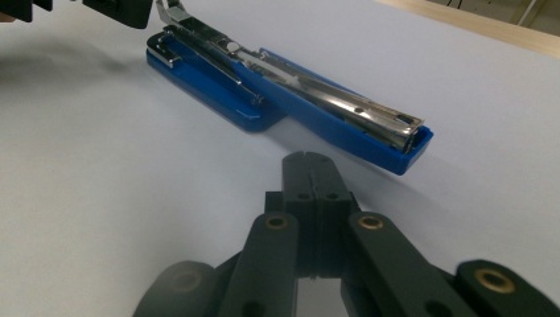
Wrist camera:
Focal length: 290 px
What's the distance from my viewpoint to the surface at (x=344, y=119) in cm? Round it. 13 cm
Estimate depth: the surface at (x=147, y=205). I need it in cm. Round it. 14 cm
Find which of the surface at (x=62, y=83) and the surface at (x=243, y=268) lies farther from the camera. the surface at (x=62, y=83)
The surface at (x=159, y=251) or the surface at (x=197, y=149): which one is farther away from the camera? the surface at (x=197, y=149)
